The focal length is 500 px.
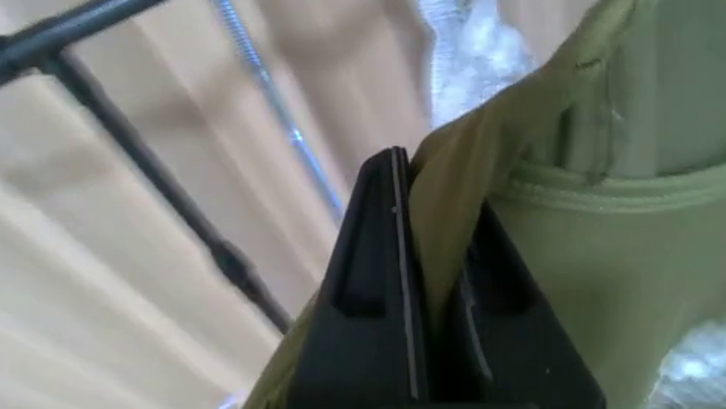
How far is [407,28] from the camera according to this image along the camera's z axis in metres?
0.681

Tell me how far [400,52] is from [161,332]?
750 mm

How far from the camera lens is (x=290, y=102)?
71.9cm

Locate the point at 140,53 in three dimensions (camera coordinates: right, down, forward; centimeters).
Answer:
(-27.5, -18.7, 60.9)

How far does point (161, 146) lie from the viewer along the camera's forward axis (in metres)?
0.710

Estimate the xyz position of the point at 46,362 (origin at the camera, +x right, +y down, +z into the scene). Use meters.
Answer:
(-0.628, 0.314, 0.997)

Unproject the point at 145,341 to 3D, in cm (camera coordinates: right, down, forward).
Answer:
(-45.2, 28.4, 104.1)

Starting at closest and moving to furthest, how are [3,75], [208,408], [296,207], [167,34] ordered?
[3,75] → [167,34] → [296,207] → [208,408]

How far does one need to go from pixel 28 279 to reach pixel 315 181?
0.509 m

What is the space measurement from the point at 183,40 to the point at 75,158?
9.92 inches

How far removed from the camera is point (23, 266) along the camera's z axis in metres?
0.818

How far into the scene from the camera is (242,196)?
0.816 metres

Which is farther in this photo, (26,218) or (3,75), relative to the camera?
(26,218)

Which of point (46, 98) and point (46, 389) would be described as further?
point (46, 389)

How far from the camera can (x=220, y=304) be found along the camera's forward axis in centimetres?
102.4

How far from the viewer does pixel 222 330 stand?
108.5 cm

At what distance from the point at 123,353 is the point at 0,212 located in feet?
1.429

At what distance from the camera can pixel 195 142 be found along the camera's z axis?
724mm

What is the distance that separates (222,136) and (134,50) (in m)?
0.171

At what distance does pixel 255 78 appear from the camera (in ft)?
2.221

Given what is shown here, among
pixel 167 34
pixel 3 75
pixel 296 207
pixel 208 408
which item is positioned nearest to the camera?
pixel 3 75

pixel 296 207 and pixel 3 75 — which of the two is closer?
pixel 3 75

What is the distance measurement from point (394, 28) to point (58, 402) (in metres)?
1.069
